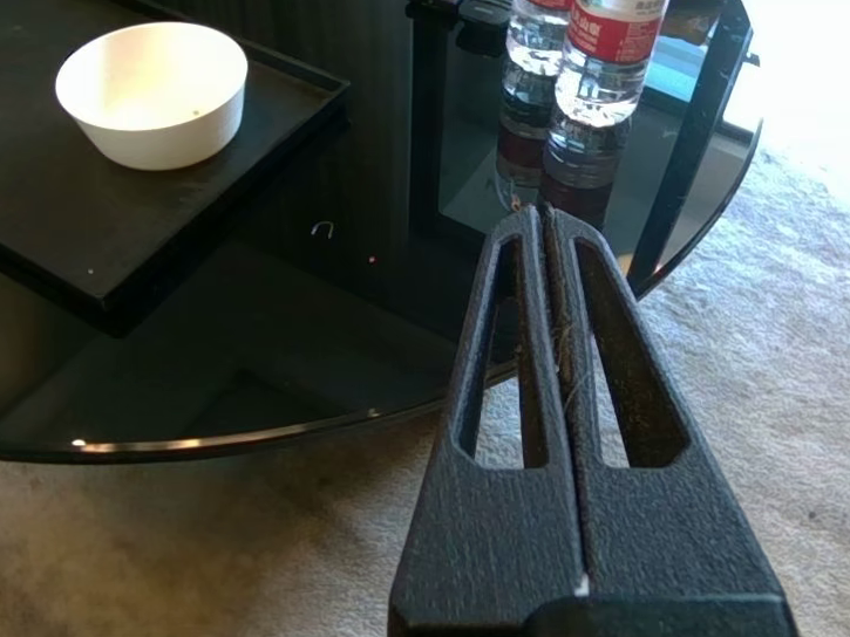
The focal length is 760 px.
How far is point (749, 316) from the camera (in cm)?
104.9
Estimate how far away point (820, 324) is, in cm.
105.0
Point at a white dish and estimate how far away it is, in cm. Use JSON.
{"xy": [149, 86], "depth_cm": 54.2}
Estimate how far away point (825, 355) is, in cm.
101.7
